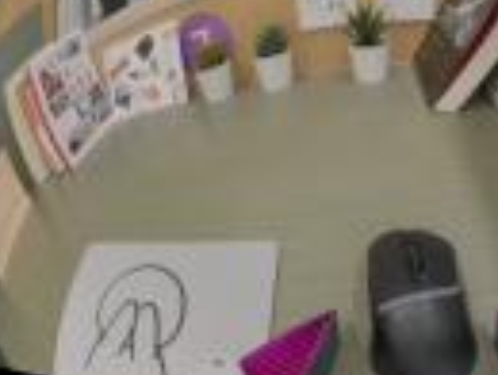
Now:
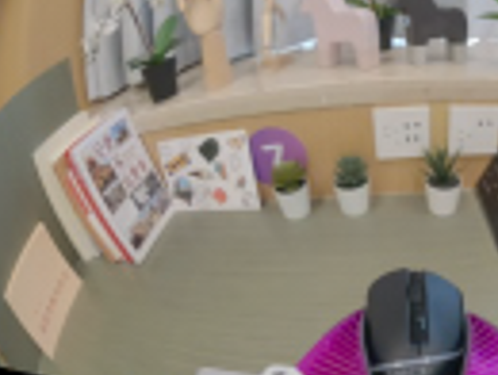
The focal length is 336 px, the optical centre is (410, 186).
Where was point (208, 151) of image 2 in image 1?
[144, 48]
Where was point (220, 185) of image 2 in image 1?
[153, 82]
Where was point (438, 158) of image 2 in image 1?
[361, 16]
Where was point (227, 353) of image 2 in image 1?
[116, 226]
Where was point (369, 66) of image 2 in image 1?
out of view
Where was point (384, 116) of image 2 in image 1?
out of view
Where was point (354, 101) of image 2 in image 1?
out of view
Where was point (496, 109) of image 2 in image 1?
out of view
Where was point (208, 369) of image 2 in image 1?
[97, 244]
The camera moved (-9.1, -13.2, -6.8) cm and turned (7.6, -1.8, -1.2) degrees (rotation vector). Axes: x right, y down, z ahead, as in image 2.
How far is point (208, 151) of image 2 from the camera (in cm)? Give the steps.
Same point in image 1: (144, 48)
Lens distortion: too large to triangulate
Depth by eye ≈ 51.3 cm
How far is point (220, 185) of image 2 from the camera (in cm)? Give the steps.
Same point in image 1: (153, 82)
Lens distortion: too large to triangulate
Depth by eye ≈ 54.1 cm
